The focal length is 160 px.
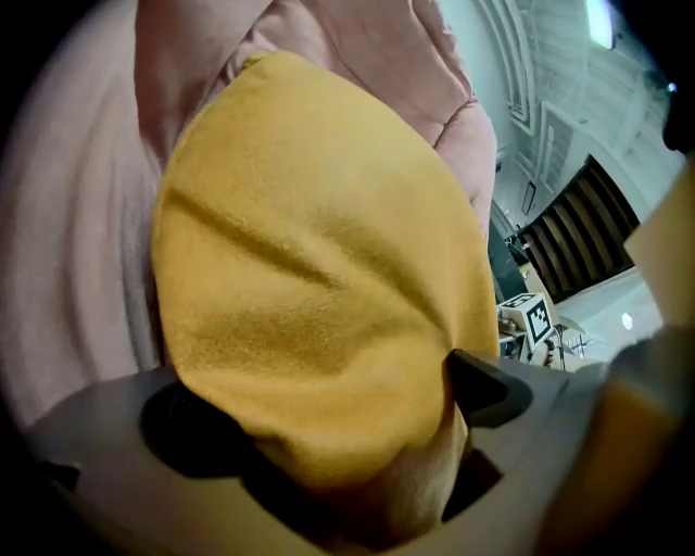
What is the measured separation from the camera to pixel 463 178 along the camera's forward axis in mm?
279

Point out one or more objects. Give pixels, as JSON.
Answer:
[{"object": "yellow fabric", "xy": [326, 326]}]

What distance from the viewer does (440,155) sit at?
27.3 cm

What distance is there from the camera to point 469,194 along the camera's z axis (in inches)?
11.39

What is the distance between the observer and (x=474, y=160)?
0.859 feet

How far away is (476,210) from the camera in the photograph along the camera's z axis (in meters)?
0.30
